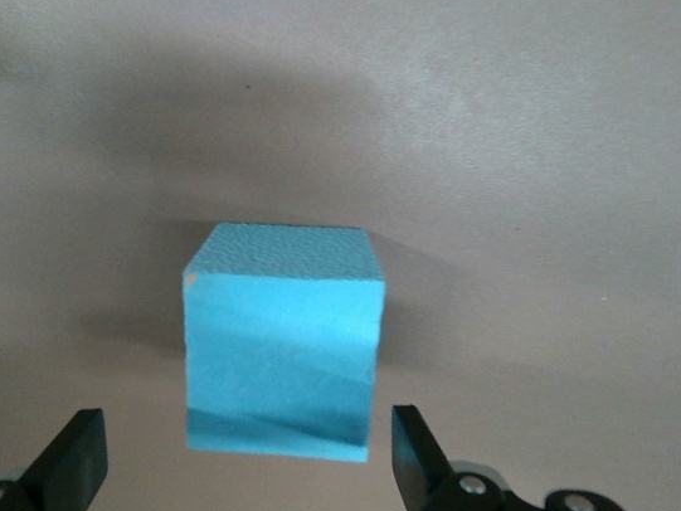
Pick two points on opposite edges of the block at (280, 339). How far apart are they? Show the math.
Physical span ≈ 5.6 cm
Edges: (185, 333), (377, 346)
Span in pixels = sqrt((377 - 185)^2 + (346 - 333)^2) = 192 px
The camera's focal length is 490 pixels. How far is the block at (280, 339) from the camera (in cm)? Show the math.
Depth = focal length * physical span / span in pixels = 490 * 5.6 / 192 = 14.3 cm
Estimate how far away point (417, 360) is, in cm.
20.1
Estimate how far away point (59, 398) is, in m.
0.218
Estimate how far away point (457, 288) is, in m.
0.192
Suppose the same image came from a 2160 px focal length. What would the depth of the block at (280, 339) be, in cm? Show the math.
Depth = focal length * physical span / span in pixels = 2160 * 5.6 / 192 = 63.0 cm
